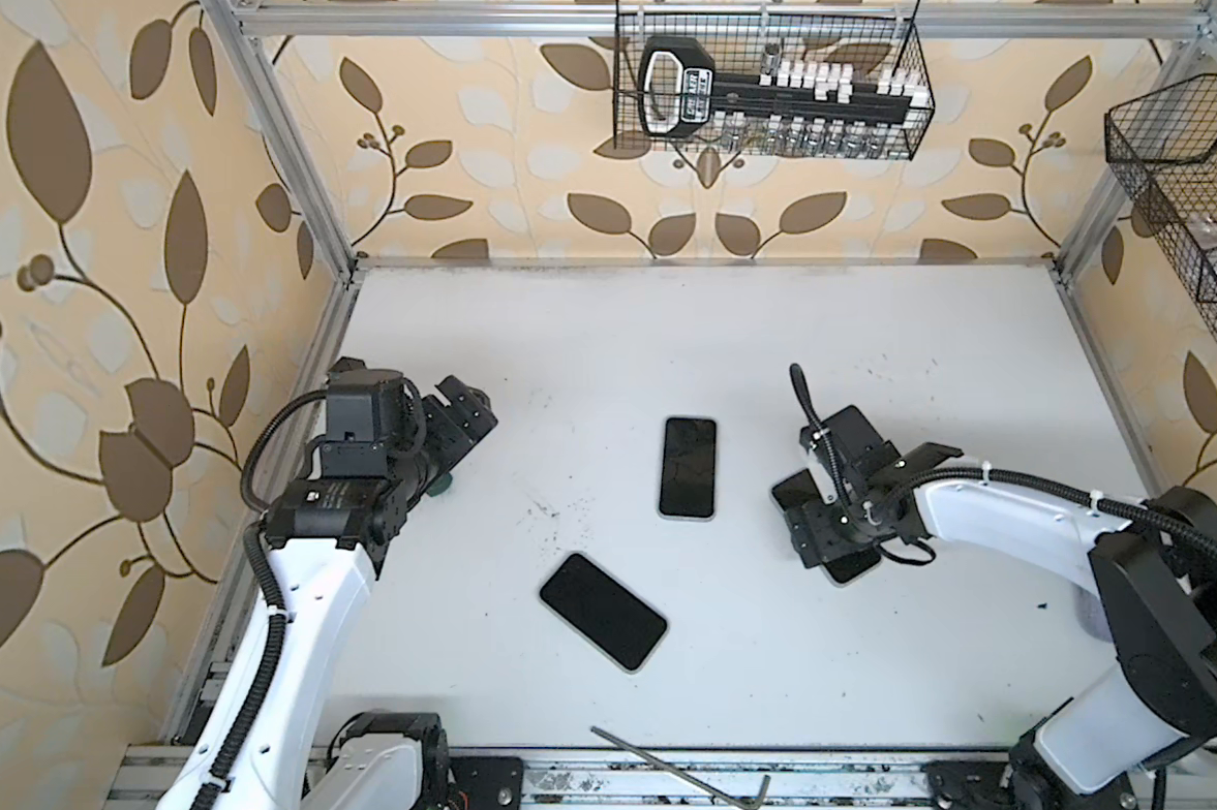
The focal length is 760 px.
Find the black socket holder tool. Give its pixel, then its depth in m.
(797, 107), 0.846 m
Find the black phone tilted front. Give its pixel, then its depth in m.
(610, 615), 0.869 m
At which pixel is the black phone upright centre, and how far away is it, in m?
(688, 464), 0.987 m
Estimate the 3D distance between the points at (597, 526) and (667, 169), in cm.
52.5
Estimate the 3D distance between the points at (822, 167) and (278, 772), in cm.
97.2
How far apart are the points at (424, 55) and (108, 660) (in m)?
0.765
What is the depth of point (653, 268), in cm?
125.3
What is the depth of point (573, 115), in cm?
103.1
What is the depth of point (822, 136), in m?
0.888
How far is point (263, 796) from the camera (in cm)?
40.5
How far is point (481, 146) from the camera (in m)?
1.095
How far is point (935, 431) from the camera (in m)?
1.043
